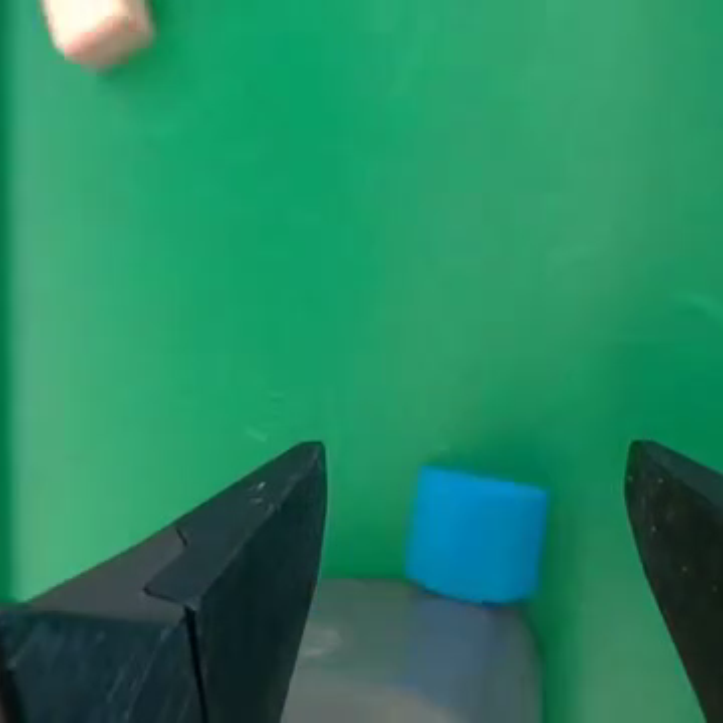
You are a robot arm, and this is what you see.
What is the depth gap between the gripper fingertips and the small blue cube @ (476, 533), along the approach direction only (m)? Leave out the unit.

0.051

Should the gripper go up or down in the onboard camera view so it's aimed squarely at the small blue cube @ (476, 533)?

down

